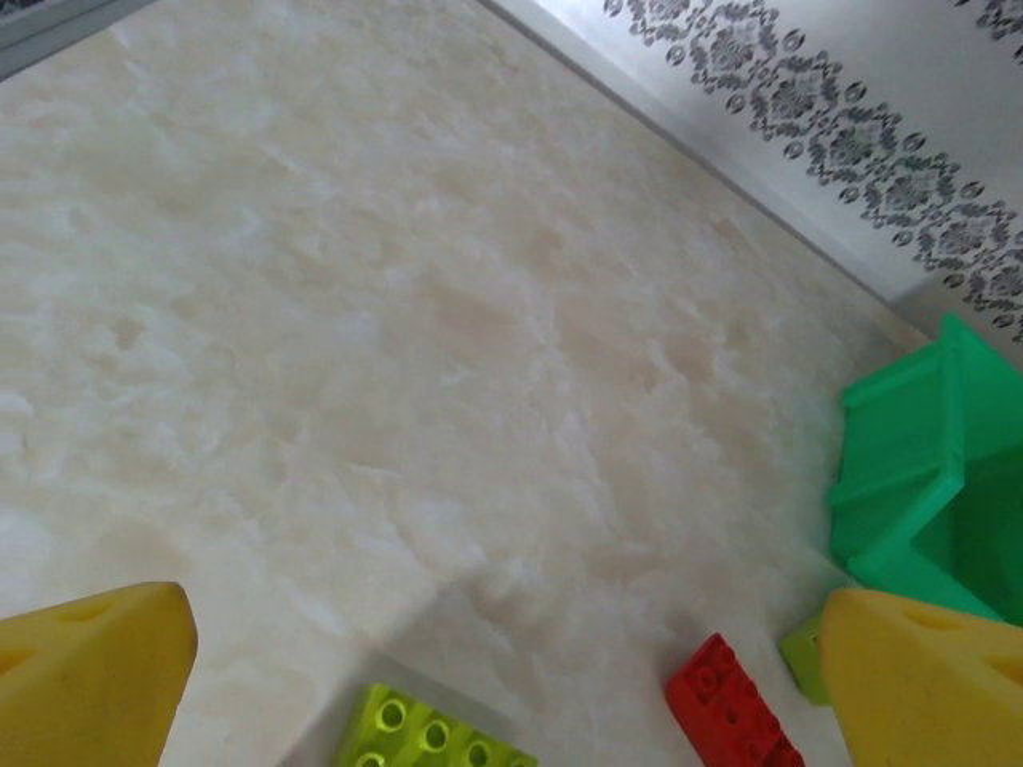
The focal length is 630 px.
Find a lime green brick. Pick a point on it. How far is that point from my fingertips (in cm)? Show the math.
Where the fingertips would meet: pixel (506, 618), depth: about 9.4 cm
Lime green brick: pixel (801, 654), depth: about 29.8 cm
Ahead = object depth - fingertip depth = 29.8 - 9.4 = 20.4 cm
Right of the fingertips: about 14.3 cm
Down from the fingertips: about 9.3 cm
Total distance = sqrt(ahead^2 + right^2 + down^2) = sqrt(20.4^2 + 14.3^2 + 9.3^2) = 26.6 cm
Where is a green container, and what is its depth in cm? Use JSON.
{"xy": [924, 499], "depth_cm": 31.0}
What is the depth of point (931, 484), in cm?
31.4
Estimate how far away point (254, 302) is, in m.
0.269
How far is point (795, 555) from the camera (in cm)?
34.6
